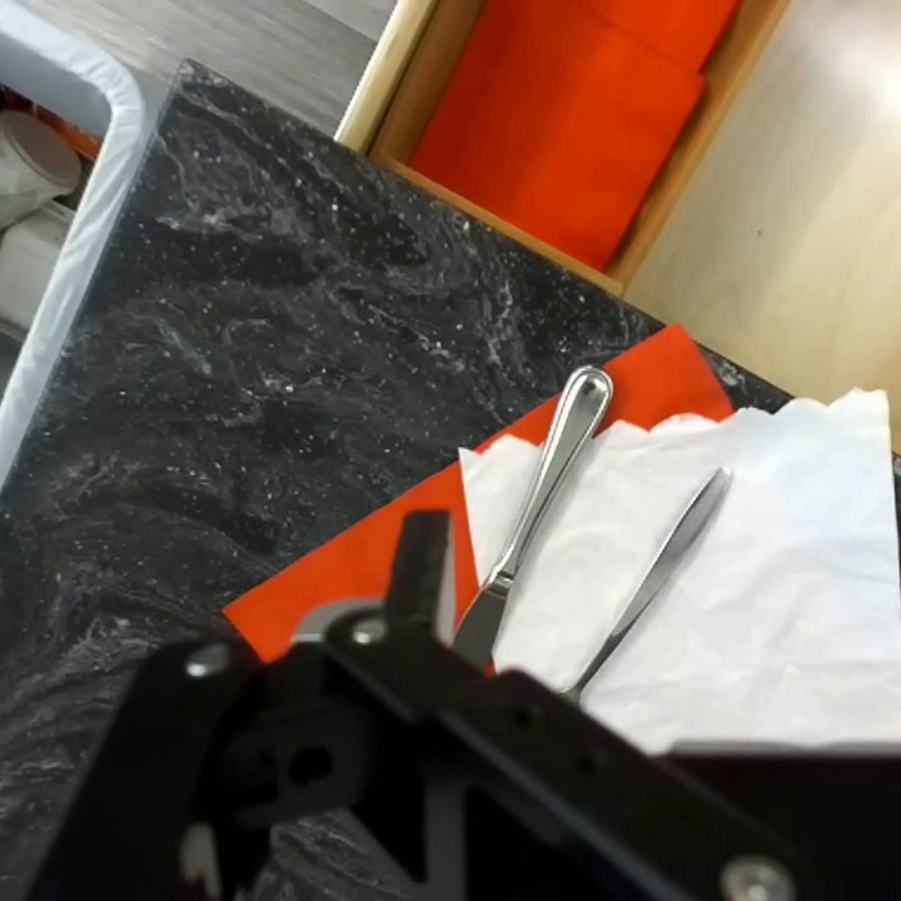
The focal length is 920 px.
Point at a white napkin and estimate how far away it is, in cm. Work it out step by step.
Location: (756, 658)
Edge pixels: (514, 584), (897, 565)
Apparent size = √((897 − 514)² + (584 − 565)²) = 383 px
Actual size ≈ 17.9 cm
Depth = focal length × actual size ÷ apparent size = 920 × 17.9 ÷ 383 = 43.0 cm
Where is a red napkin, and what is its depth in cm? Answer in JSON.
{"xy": [667, 386], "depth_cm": 40.9}
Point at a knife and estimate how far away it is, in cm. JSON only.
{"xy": [590, 386], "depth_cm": 40.9}
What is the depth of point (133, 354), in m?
0.41
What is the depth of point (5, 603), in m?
0.43
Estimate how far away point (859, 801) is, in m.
0.09
